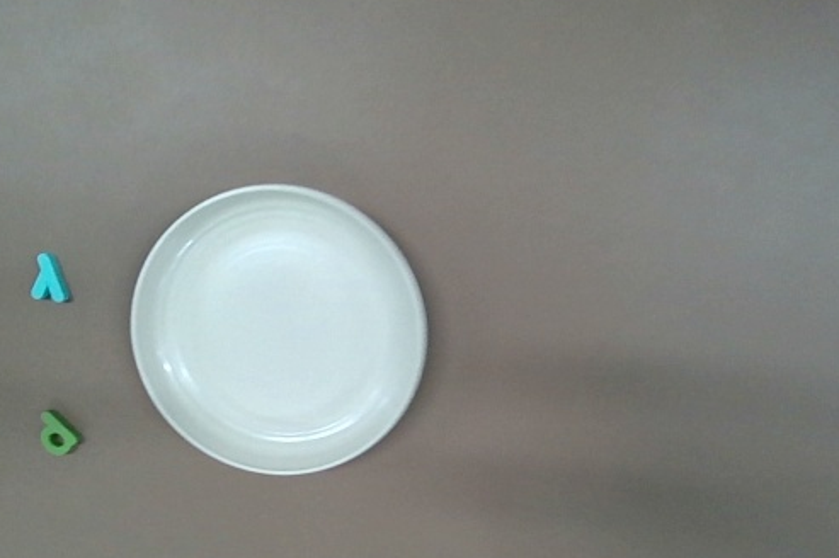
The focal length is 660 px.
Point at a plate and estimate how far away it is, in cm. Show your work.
Pixel: (281, 317)
Opposite edges: (131, 330), (426, 330)
Span in pixels = 426 - 131 = 295 px
Real span ≈ 19.9 cm
Depth = focal length * real span / span in pixels = 660 * 19.9 / 295 = 44.5 cm
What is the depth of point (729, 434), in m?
0.465
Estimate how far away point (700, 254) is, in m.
0.439
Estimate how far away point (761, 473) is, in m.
0.470
